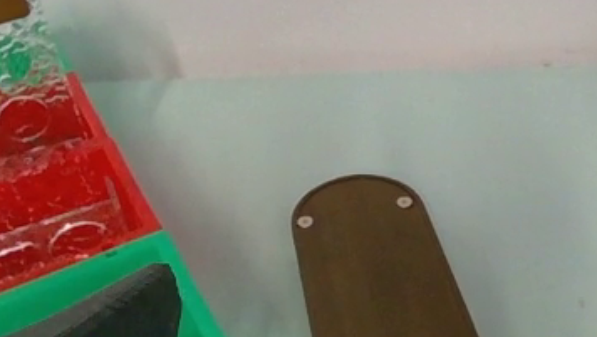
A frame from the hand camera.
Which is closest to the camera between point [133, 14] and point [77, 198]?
point [77, 198]

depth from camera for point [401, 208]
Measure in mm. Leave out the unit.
540

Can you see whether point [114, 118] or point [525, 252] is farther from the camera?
point [114, 118]

